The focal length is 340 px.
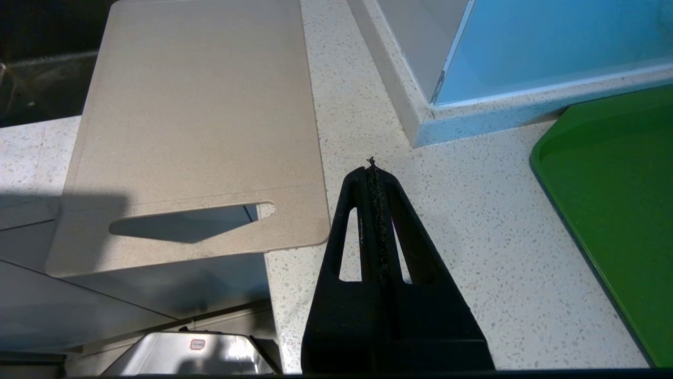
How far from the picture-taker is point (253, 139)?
0.367 m

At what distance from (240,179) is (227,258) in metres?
0.080

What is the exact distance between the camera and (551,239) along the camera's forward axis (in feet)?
1.054

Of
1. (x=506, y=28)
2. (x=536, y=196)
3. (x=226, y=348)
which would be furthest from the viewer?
(x=226, y=348)

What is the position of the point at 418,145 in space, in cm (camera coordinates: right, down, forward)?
(8.7, -5.0, 36.4)

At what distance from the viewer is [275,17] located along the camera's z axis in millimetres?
461

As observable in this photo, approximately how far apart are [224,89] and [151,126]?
0.091m

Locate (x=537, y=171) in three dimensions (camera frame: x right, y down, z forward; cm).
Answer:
(20.7, -2.0, 34.7)

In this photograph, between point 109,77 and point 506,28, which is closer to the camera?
point 506,28

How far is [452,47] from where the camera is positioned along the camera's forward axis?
0.277 m

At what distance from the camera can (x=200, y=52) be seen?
42.7 cm

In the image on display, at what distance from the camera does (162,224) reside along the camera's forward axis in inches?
12.81

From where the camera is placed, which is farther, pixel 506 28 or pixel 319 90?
pixel 319 90

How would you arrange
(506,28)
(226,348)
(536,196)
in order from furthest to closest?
1. (226,348)
2. (536,196)
3. (506,28)

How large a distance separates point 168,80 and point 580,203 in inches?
18.72

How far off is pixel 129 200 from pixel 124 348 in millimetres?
1082

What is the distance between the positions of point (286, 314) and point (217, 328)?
987 millimetres

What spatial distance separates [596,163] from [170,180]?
45.0cm

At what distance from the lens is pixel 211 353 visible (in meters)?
0.856

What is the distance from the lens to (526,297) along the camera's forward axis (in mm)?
296

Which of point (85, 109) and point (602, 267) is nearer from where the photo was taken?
point (602, 267)

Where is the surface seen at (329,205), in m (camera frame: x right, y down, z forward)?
(-0.007, 0.014, 0.333)

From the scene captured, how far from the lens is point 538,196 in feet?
1.124
